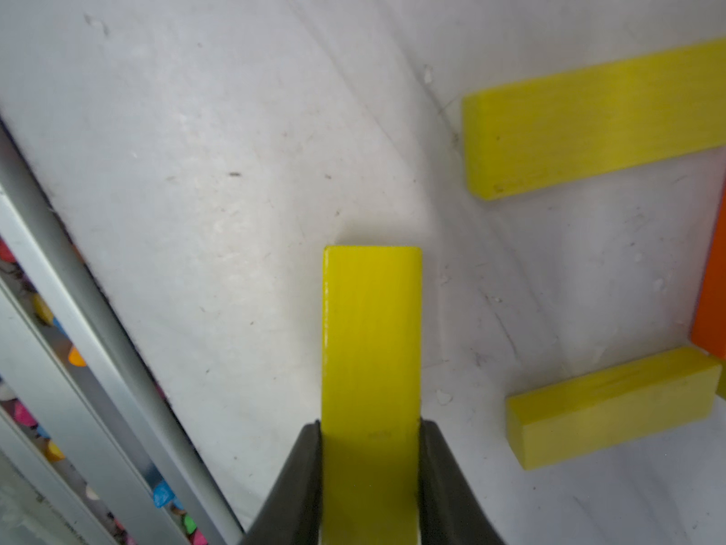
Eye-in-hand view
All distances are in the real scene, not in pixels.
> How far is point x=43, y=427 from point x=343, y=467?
0.127 m
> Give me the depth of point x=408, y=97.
0.092 m
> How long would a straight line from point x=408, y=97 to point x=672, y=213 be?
0.111 m
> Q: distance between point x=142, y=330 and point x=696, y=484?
0.304 m
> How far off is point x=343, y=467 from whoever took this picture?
0.085 m
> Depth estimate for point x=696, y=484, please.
0.180 m
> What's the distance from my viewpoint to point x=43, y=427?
0.123 m
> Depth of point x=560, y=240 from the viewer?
0.114 m
